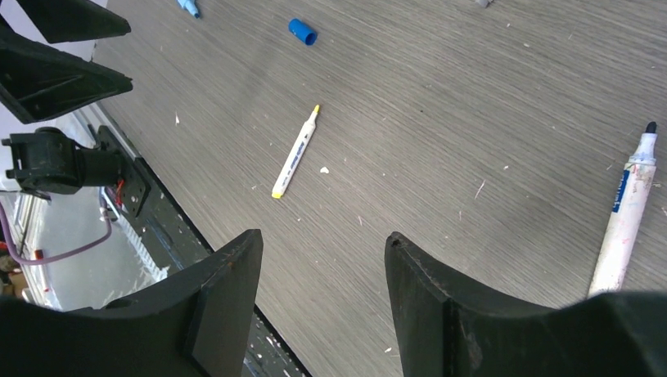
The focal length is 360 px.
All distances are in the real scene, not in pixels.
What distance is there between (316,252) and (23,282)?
3.549 metres

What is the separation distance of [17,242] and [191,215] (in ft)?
2.797

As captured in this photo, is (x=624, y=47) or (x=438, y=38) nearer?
(x=624, y=47)

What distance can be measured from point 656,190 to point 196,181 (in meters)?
0.478

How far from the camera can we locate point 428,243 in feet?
1.005

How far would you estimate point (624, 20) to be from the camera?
232mm

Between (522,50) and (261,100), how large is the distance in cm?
27.3

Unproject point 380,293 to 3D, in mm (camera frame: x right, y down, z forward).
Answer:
(45, 100, 333)

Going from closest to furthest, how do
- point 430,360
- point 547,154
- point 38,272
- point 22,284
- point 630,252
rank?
1. point 430,360
2. point 630,252
3. point 547,154
4. point 38,272
5. point 22,284

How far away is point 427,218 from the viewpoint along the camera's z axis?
0.307 meters

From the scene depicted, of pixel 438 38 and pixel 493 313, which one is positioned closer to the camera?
pixel 493 313

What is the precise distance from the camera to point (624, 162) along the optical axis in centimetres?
23.2

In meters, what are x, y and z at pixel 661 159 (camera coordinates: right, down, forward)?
(0.204, -0.018, 0.222)

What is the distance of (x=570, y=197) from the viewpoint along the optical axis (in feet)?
0.814

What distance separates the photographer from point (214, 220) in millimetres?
471

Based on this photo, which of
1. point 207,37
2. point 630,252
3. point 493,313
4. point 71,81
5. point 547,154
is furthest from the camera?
point 207,37

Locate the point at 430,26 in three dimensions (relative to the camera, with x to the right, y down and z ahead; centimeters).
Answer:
(8.3, -13.8, 30.4)

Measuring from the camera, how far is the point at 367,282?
341 millimetres

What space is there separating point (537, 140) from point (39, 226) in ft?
3.503

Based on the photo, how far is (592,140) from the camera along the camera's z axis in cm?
24.1

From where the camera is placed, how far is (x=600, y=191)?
23.9 centimetres

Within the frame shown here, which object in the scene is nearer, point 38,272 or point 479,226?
point 479,226

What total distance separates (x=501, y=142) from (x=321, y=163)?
172 mm
